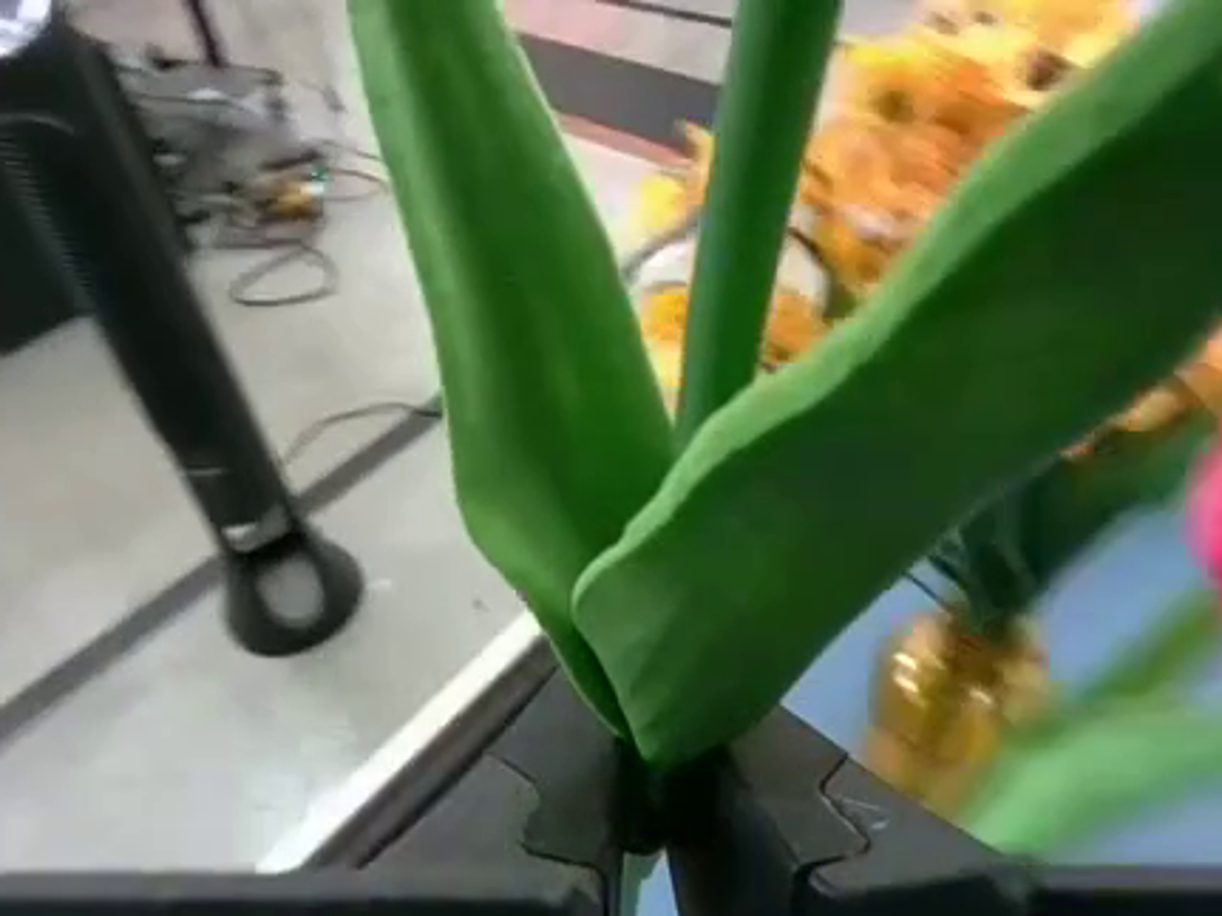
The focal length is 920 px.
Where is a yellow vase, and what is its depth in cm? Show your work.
Position in the image: (962, 684)
Endpoints: (890, 645), (1001, 742)
Size in pixels = sqrt((1001 - 890)^2 + (742 - 645)^2) = 147 px
Actual size ≈ 5.2 cm
Distance = focal length * actual size / size in pixels = 920 * 5.2 / 147 = 32.5 cm
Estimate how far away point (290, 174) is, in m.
2.70
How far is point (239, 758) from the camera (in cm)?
142.8
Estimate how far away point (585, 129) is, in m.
2.72
